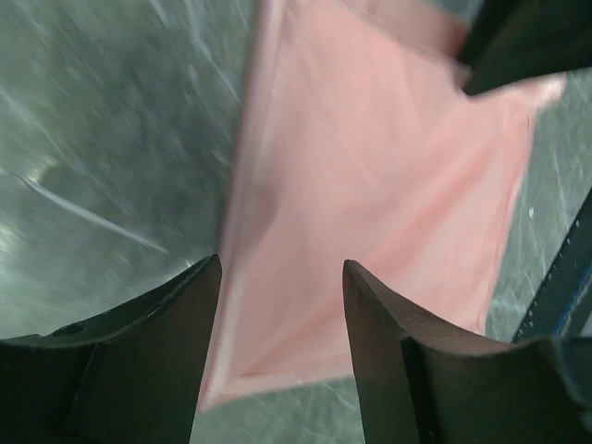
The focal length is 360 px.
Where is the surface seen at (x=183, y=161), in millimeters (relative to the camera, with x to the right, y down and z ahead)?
(-53, -30, 172)

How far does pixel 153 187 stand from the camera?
0.17 m

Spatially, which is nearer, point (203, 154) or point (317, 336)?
point (203, 154)

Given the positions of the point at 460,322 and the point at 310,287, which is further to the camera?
the point at 460,322

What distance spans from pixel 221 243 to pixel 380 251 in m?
0.11

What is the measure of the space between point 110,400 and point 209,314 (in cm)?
6.8

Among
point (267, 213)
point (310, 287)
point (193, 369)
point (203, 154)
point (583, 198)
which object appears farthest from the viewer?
point (583, 198)

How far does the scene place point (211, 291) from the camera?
0.442 ft

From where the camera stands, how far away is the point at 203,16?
0.16 m

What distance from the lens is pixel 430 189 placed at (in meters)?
0.25

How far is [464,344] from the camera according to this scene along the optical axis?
6.6 cm

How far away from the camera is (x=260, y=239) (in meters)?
0.20

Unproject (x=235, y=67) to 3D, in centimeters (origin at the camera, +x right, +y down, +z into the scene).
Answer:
(-2.9, -7.6, 17.5)

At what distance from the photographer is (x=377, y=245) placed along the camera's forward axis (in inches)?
9.45

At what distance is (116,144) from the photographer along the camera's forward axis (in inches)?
6.20

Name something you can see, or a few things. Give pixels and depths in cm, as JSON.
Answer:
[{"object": "cloth", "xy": [370, 185], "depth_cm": 22.7}]

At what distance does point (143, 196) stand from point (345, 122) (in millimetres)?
118

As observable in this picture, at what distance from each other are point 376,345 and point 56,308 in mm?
144
